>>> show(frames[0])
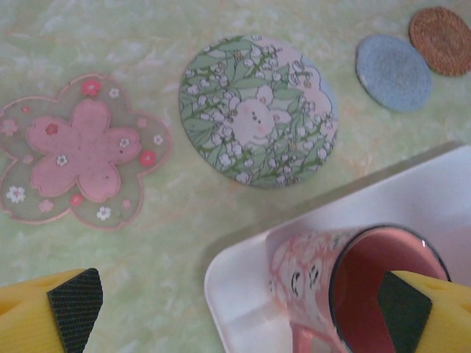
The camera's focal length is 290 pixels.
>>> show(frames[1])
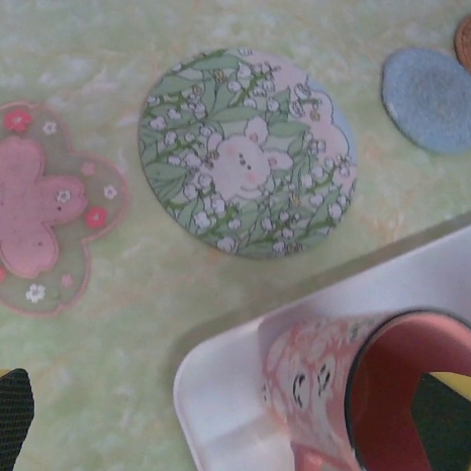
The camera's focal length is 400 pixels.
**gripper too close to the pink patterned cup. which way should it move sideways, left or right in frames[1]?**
left

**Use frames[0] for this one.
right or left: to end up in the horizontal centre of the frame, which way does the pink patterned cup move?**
left

